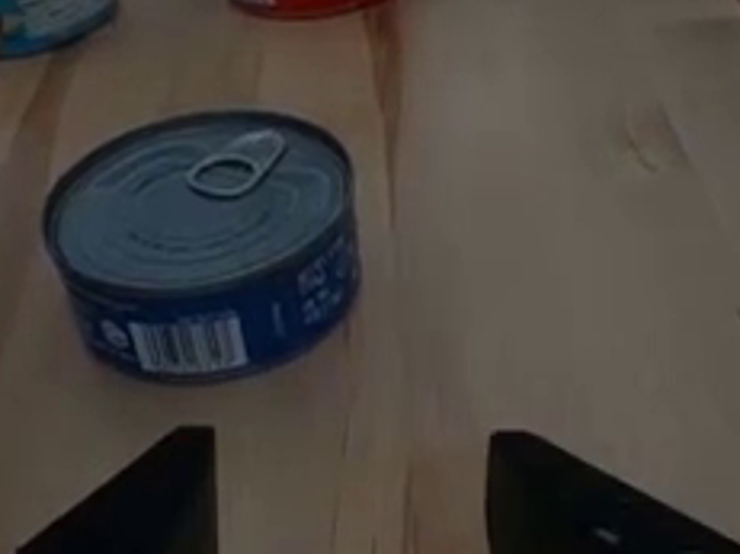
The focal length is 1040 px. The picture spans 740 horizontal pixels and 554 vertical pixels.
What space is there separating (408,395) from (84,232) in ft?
0.31

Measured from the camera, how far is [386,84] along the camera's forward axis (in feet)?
1.25

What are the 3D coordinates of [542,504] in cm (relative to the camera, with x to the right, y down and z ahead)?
(1.4, 1.9, 9.0)

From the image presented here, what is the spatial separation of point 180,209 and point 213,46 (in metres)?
0.17

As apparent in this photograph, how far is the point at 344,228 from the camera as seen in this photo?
0.894 ft

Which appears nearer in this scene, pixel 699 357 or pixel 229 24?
pixel 699 357

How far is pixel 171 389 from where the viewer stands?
265 mm

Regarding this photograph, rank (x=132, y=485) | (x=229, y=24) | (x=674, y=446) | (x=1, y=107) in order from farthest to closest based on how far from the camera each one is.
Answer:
(x=229, y=24)
(x=1, y=107)
(x=674, y=446)
(x=132, y=485)

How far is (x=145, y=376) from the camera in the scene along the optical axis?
0.27 m

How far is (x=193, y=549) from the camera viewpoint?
0.09m

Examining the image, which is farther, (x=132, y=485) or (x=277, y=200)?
(x=277, y=200)

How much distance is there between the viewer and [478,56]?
15.51 inches

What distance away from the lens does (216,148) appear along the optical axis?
0.29m

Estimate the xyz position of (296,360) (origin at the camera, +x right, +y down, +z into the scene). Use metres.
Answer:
(-0.020, 0.022, 0.269)

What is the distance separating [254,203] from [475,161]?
93 mm

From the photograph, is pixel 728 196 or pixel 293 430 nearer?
pixel 293 430

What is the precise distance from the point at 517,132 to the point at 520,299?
0.09 metres

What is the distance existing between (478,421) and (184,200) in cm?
9.8

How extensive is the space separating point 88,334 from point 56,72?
0.610 feet

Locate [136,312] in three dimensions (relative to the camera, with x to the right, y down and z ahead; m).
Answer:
(-0.058, 0.009, 0.253)

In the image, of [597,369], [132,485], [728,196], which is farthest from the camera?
[728,196]

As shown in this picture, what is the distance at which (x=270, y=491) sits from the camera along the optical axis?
235 millimetres

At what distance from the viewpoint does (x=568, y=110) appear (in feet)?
1.17
